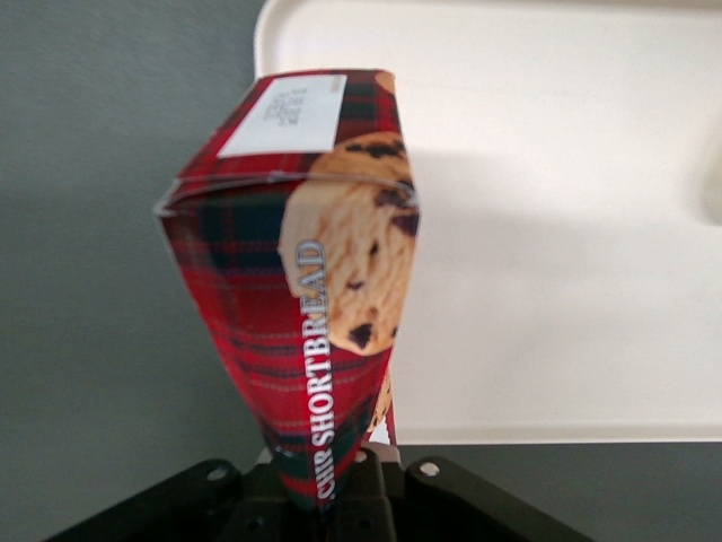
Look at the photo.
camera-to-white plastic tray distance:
252 mm
